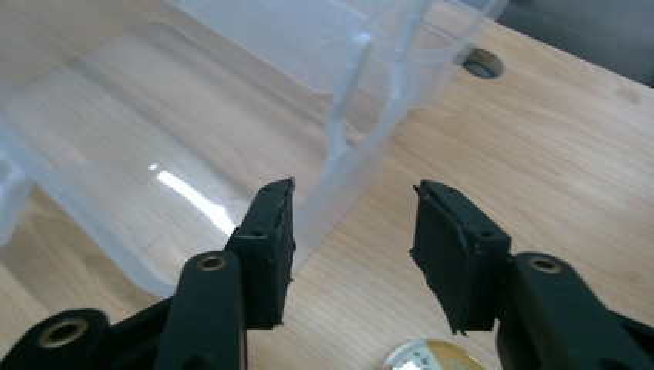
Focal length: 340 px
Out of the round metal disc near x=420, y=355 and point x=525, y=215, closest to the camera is the round metal disc near x=420, y=355.
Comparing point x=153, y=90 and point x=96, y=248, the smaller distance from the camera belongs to point x=96, y=248.
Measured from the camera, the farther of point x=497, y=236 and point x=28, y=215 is point x=28, y=215.
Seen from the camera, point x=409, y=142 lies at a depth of 12 inches.
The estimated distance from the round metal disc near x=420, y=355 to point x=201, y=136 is 9 inches.
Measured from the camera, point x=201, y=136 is 11 inches away.
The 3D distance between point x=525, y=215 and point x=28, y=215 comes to 15 inches.
